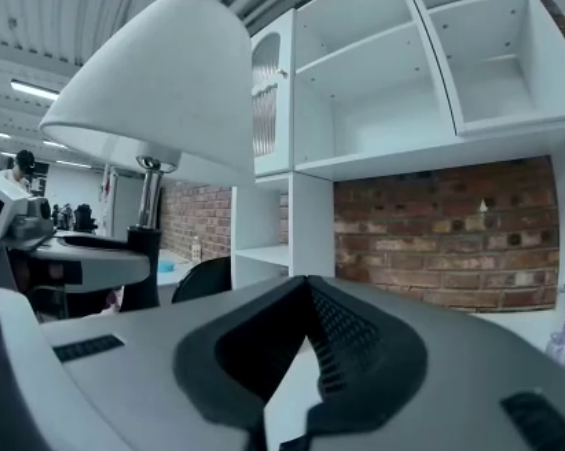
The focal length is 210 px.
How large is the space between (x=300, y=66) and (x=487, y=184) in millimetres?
706

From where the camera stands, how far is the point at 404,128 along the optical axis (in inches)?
21.03

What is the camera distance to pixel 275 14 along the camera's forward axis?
3.346ft

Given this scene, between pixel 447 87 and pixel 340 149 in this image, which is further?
pixel 340 149

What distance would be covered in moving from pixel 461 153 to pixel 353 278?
566 millimetres

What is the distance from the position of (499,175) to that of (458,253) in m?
0.268

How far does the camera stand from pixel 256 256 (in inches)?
25.91

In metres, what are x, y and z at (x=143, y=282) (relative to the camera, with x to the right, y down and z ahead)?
(-0.124, 0.055, 0.176)

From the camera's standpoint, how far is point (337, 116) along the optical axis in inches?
27.29

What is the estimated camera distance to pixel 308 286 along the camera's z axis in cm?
10.3

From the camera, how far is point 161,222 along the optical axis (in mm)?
2328

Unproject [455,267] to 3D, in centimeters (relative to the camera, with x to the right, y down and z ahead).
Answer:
(51.7, 15.5, 51.9)

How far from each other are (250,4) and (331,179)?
1.383 meters

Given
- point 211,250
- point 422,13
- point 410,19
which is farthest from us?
point 211,250

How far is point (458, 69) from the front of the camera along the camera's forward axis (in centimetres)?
37.3

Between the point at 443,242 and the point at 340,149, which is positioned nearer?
the point at 443,242

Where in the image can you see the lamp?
(165, 91)

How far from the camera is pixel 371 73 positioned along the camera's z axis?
1.607 ft
